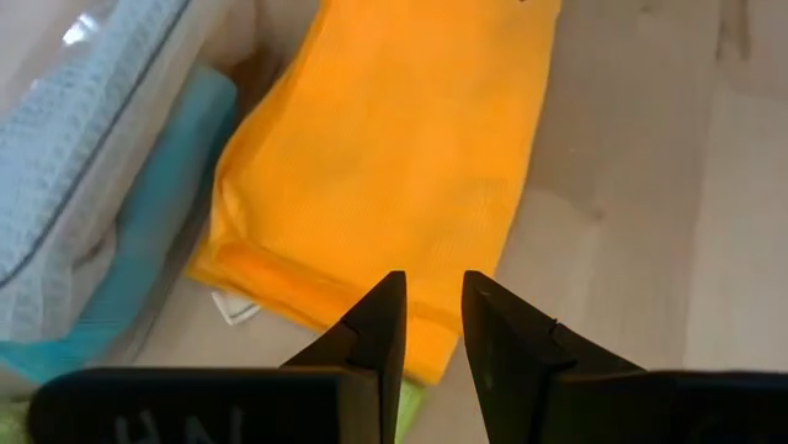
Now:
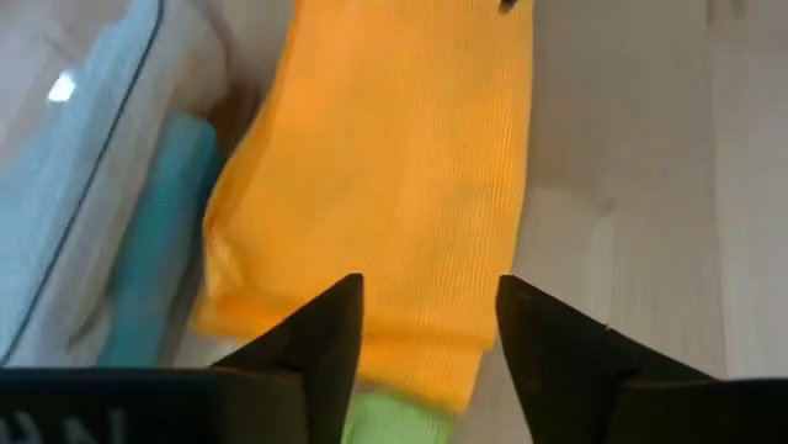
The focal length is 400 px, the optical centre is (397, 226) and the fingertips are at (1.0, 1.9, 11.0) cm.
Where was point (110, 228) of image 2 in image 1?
[126, 164]
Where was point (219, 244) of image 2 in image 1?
[229, 196]
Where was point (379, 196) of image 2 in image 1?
[385, 177]
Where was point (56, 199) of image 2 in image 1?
[80, 128]
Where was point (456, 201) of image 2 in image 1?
[457, 191]
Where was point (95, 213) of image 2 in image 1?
[116, 148]
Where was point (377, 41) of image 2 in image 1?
[403, 30]
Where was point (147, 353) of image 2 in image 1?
[142, 287]
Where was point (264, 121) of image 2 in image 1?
[282, 90]
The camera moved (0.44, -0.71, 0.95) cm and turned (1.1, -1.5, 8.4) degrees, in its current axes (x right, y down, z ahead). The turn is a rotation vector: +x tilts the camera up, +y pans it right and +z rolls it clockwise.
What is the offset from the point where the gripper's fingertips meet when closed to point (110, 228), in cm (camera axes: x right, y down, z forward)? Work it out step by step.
In image 1: (126, 164)
Lens distortion: small
With the camera's turn undone = (126, 164) rotated by (-1.1, 1.5, -8.4) degrees = (136, 211)
Parallax in x = 136 - 110 = 26 px
Pixels from centre = 136 - 397 = -261 px
Depth = (focal length * move right - pixels from centre * move ahead) / parallax = (400 * 0.44 - (-261) * 0.95) / 26 = (176 - (-247.95)) / 26 = 423.95 / 26 = 16.3 cm
Right of the camera ≈ -11.9 cm
Down from the camera ≈ 0.1 cm
From the fingertips = (right, down, depth) - fingertips = (-11.9, 0.1, 16.3) - (1.0, 1.9, 11.0) = (-12.9, -1.8, 5.3) cm
Between the fingers? no
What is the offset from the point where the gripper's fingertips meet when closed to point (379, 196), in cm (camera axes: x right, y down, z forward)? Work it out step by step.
In image 1: (385, 177)
Lens distortion: small
With the camera's turn undone = (385, 177) rotated by (-1.1, 1.5, -8.4) degrees = (389, 186)
Parallax in x = 389 - 379 = 10 px
Pixels from centre = 389 - 397 = -8 px
Depth = (focal length * move right - pixels from centre * move ahead) / parallax = (400 * 0.44 - (-8) * 0.95) / 10 = (176 - (-7.6)) / 10 = 183.6 / 10 = 18.4 cm
Right of the camera = (x - centre x) * depth / focal length = (379 - 397) * 18.4 / 400 = -0.8 cm
Down from the camera = (y - centre y) * depth / focal length = (196 - 226) * 18.4 / 400 = -1.4 cm
From the fingertips = (right, down, depth) - fingertips = (-0.8, -1.4, 18.4) - (1.0, 1.9, 11.0) = (-1.8, -3.3, 7.4) cm
Between the fingers? no
